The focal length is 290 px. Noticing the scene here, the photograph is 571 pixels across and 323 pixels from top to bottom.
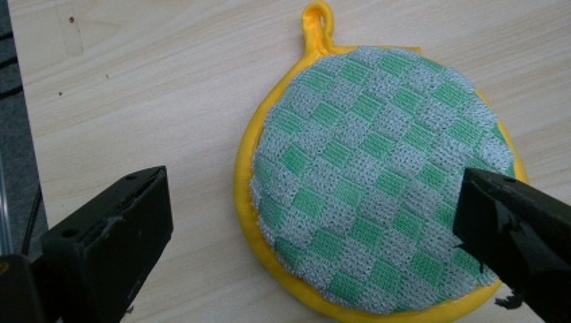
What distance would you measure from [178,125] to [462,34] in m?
0.160

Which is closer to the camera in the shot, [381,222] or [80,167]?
[381,222]

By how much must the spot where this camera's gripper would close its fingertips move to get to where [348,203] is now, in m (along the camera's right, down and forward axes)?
(0.016, 0.010, 0.006)

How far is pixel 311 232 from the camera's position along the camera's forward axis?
120mm

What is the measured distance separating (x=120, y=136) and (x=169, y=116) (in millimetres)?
28

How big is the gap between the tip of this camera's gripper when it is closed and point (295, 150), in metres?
0.019

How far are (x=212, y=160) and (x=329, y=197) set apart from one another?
65 mm

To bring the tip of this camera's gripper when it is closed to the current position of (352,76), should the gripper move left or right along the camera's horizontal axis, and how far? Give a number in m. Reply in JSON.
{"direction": "right", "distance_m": 0.020}

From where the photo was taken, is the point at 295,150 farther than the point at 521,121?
No

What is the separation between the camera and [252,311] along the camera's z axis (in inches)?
5.43

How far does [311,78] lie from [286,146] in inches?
1.35

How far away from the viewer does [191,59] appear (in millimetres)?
160

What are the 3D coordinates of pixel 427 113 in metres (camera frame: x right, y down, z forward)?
(0.060, -0.020, 0.124)

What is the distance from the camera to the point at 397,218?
0.388 feet

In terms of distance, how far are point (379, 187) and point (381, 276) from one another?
0.117 feet

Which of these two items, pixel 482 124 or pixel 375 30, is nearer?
pixel 482 124

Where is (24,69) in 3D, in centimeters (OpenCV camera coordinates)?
(-14.8, -5.2, 16.4)

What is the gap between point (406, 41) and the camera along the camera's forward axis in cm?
15.6

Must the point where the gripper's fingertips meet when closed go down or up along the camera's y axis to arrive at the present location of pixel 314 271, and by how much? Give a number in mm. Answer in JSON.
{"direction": "down", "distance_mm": 37}

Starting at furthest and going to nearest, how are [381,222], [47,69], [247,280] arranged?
[47,69] → [247,280] → [381,222]

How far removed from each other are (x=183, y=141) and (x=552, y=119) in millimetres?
189

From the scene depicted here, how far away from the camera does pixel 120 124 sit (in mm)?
156

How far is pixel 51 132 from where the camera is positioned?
6.20 inches

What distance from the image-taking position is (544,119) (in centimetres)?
14.7

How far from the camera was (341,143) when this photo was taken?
12.5 centimetres

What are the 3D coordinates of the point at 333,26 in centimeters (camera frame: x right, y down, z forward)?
(2.5, -7.2, 15.4)

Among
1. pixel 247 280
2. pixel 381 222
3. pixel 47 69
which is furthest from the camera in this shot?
pixel 47 69
